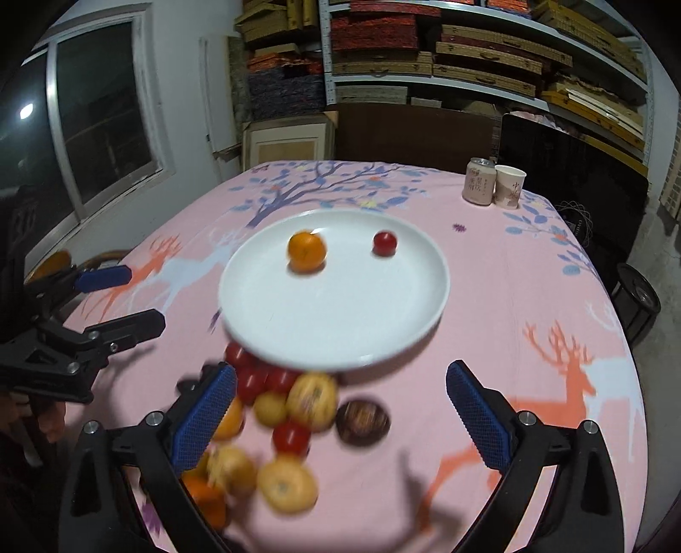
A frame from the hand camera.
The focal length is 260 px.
Question: I'm wondering how far pixel (360,178) is from pixel (366,255).
a) 324 mm b) 162 mm
Answer: a

Question: Would pixel (360,178) be more than 1200 mm from the camera in this shot?
a) Yes b) No
Answer: b

Question: Can you measure pixel (404,406) to pixel (222,478)?
a) 85 mm b) 279 mm c) 154 mm
Answer: c

Question: What's the range from the camera to pixel (419,186)?
a) 531 mm b) 764 mm c) 1098 mm d) 1578 mm
Answer: a

Question: Distance of pixel (462,330) relative to pixel (401,238)?
a) 150 mm b) 68 mm
Answer: a

Question: Please tell me the depth of pixel (462,330) as seen from the camera.
a) 137 mm b) 252 mm
Answer: b

Question: Pixel (401,238) — depth?
a) 1267 mm b) 2444 mm c) 340 mm d) 657 mm
Answer: c

Question: Is pixel (366,255) in excess of 780 mm from the lens?
a) No b) Yes
Answer: a

